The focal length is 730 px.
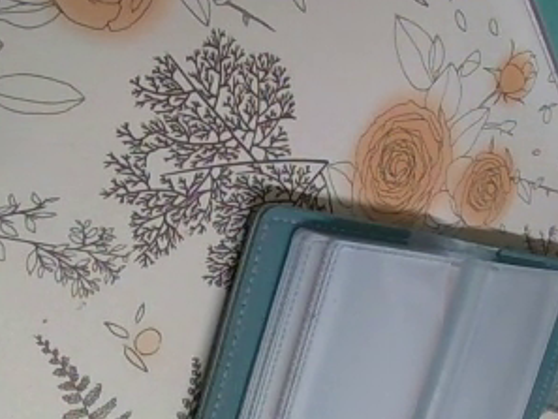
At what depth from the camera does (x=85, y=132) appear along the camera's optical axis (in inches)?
6.42

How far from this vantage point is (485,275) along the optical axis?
0.24 meters

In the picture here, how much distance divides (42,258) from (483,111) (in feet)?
0.48

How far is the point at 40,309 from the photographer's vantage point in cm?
16.8

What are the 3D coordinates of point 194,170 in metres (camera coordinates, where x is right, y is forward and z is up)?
(-0.021, 0.181, 0.010)

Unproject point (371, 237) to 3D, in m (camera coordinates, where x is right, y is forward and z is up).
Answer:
(0.027, 0.211, -0.008)

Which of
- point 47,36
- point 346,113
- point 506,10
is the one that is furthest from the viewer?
point 506,10

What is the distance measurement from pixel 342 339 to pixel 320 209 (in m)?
0.04

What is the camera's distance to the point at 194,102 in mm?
176

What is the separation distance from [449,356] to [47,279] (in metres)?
0.13

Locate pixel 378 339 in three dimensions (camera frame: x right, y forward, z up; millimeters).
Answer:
(29, 215, -38)

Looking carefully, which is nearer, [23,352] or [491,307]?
[23,352]

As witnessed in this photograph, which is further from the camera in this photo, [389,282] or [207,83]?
[389,282]

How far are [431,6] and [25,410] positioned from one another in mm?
153

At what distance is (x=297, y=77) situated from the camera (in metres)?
0.19

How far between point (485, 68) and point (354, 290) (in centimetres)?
8.5

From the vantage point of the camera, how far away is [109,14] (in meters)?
0.16

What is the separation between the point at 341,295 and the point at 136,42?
8.7 cm

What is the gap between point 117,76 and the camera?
6.44 inches

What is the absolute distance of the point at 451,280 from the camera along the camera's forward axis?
227 millimetres

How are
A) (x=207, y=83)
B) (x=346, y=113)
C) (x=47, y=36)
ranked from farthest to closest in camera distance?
1. (x=346, y=113)
2. (x=207, y=83)
3. (x=47, y=36)

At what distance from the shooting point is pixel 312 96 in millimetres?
195
